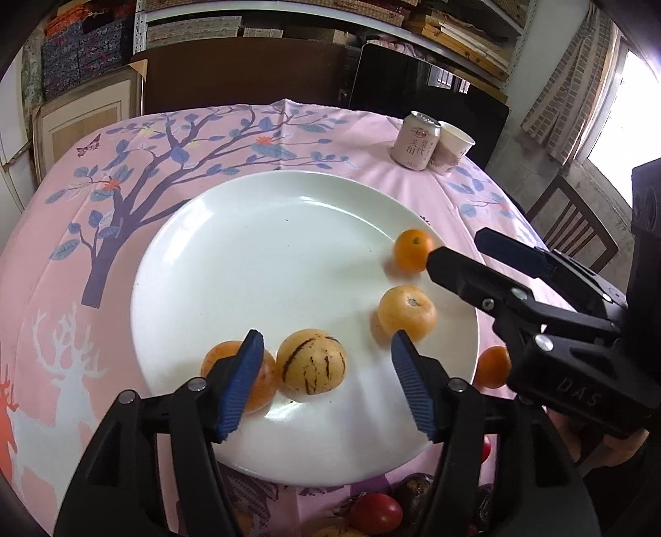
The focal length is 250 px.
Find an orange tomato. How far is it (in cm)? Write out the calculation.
Position in the image: (414, 245)
Opposite edges: (403, 271), (421, 230)
Size in the image = sqrt((421 - 403)^2 + (271 - 230)^2) = 45 px
Physical size ≈ 3.8 cm
Distance = focal length * physical size / size in the image = 250 * 3.8 / 45 = 21.1 cm
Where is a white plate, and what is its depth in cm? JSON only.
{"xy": [279, 254], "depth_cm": 20.9}
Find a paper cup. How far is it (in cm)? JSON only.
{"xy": [453, 144], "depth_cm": 34.2}
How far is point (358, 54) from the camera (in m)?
0.76
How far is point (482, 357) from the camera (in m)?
0.18
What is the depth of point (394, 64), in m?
0.76
